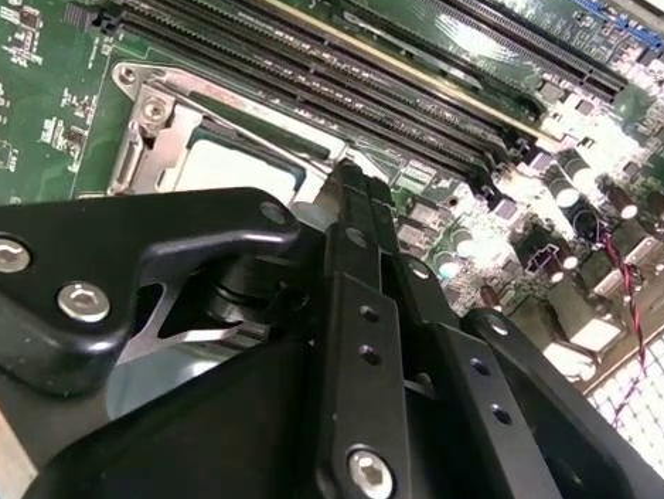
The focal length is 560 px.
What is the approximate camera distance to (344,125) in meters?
0.193

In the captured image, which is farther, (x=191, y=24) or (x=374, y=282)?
(x=191, y=24)

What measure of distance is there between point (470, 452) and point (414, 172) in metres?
0.145

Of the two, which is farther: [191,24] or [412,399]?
[191,24]

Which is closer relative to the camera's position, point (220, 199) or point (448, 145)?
point (220, 199)

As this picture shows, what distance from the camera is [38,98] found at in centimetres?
18.4

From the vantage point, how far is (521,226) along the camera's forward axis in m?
0.226

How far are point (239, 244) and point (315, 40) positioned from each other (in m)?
0.097

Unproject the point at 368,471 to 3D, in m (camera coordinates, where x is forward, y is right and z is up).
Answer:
(0.064, 0.004, -0.025)

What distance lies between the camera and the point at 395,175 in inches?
8.23

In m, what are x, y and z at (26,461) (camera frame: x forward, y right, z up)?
(0.062, -0.034, -0.024)

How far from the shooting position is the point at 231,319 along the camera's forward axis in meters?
0.108

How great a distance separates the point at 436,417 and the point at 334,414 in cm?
2.5

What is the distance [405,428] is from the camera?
73mm

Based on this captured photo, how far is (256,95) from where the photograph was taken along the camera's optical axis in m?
0.187

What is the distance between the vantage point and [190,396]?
7.1 centimetres

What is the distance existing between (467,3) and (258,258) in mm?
107

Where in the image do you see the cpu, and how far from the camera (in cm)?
[230, 162], 19.4 cm
